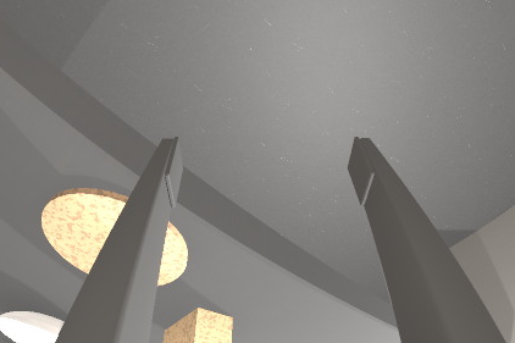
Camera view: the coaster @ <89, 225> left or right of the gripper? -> left
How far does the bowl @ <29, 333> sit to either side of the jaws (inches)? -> 9.8 inches left
